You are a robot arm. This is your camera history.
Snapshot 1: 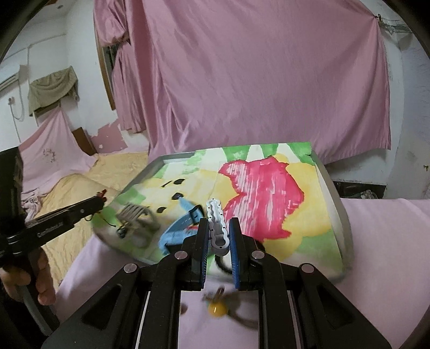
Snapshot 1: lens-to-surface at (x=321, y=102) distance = 67cm
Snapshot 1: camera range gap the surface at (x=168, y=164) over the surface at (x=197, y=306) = 25cm
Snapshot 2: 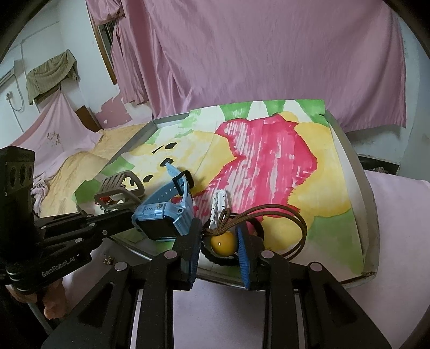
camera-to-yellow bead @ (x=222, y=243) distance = 10cm
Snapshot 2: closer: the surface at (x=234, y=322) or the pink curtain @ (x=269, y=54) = the surface at (x=234, y=322)
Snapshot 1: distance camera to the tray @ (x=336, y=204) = 17cm
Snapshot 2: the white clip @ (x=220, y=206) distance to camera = 15cm
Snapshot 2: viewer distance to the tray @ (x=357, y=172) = 12cm
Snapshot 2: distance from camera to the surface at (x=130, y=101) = 132cm
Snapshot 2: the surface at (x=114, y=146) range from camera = 132cm
